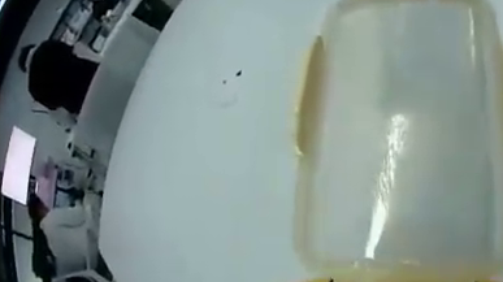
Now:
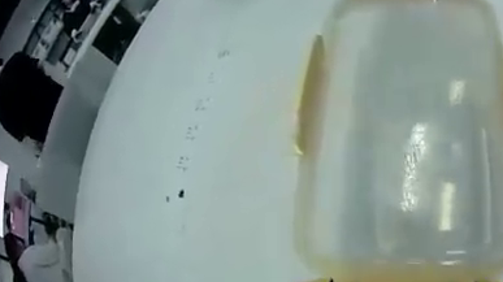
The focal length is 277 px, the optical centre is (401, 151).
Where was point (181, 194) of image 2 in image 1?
[238, 74]
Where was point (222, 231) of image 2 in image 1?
[273, 86]
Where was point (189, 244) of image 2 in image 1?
[238, 107]
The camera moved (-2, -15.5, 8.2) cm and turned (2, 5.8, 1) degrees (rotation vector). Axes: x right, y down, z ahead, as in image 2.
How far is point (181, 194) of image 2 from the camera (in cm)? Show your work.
In image 1: (238, 74)
Lens distortion: too large to triangulate
Estimated depth ≈ 25.8 cm
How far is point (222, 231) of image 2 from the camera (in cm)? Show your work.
In image 1: (273, 86)
Lens distortion: too large to triangulate
Estimated depth ≈ 23.5 cm
